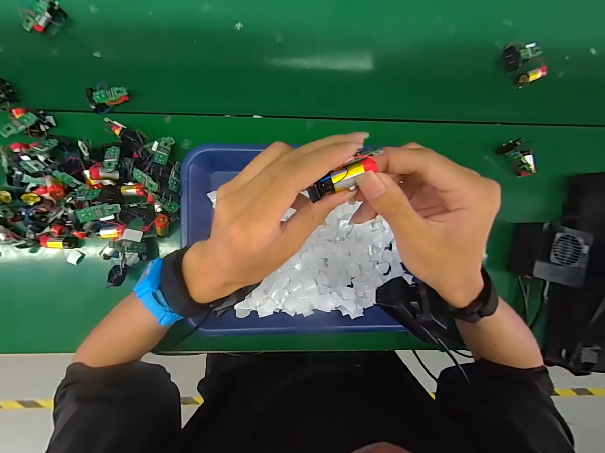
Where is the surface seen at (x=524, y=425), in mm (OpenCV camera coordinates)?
(206, 185, 241)

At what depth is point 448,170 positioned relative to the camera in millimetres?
156

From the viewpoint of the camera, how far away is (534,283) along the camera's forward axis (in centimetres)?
38.0

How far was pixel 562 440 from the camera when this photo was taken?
0.762 ft

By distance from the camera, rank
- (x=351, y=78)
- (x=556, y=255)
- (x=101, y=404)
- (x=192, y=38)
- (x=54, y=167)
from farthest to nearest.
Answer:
(x=351, y=78) > (x=192, y=38) > (x=556, y=255) > (x=54, y=167) > (x=101, y=404)

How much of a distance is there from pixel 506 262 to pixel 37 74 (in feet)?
2.443

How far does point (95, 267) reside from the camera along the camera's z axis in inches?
14.91

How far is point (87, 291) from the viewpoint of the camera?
15.10 inches

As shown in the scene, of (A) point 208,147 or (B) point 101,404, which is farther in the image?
(A) point 208,147

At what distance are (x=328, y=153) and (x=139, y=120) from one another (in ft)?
1.111

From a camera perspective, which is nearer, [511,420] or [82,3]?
[511,420]

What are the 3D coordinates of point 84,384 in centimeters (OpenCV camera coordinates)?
(-21.3, 15.5, 25.3)

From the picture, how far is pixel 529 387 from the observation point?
26.9 cm

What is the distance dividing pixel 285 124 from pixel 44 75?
351mm

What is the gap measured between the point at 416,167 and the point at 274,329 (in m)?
0.289

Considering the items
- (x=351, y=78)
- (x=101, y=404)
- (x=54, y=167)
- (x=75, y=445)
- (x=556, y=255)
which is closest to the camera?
(x=75, y=445)

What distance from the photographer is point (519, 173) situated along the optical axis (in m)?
0.386

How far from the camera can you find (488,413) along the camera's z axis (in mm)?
255

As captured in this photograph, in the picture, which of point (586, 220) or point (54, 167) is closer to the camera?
point (54, 167)

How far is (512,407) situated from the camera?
25.5 centimetres

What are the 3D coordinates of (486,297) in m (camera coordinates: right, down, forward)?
(0.142, 0.055, 0.200)

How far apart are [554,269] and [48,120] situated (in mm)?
725

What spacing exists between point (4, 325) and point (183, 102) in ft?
1.341
